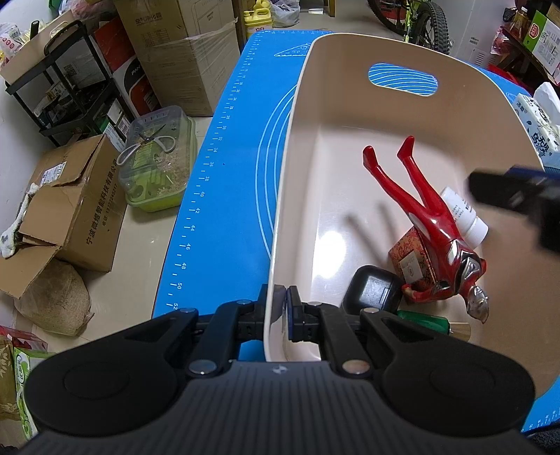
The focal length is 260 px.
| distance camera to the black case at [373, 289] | 0.196 m |
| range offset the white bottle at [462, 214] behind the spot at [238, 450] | 0.167 m |
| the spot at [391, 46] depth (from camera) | 0.198 m |
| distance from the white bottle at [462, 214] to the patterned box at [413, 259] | 0.078 m |
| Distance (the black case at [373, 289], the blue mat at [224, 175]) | 0.191 m |
